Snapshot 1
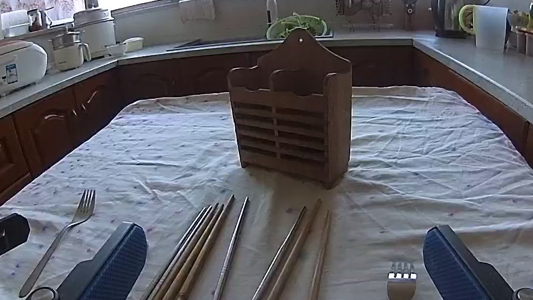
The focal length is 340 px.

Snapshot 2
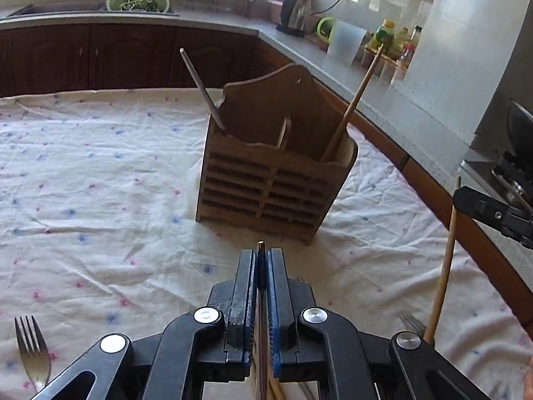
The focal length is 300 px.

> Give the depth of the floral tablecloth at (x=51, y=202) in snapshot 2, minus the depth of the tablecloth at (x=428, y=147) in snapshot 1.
-17.7 cm
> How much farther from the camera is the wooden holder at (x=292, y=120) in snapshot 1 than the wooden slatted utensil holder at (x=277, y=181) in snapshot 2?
9.2 cm
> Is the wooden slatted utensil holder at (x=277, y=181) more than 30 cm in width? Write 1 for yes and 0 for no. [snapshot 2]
0
